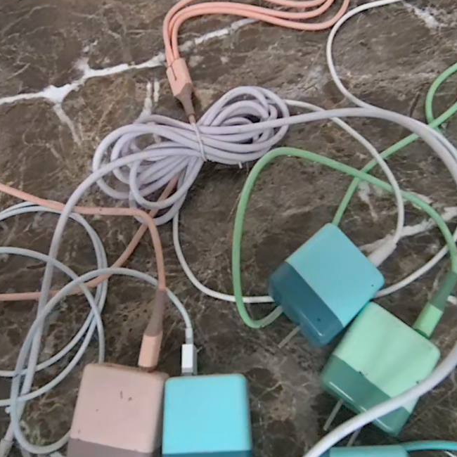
<question>Camera directions only: what left/right, up/down and forward/back move takes the teal plug @ (209, 441) to the teal charger @ (325, 280)? Answer in cm.</question>
<answer>5.7 centimeters right, then 6.8 centimeters up, then 1.4 centimeters forward</answer>
<question>width of the teal charger @ (325, 280) less than 3.2 centimeters?</question>
<answer>no</answer>
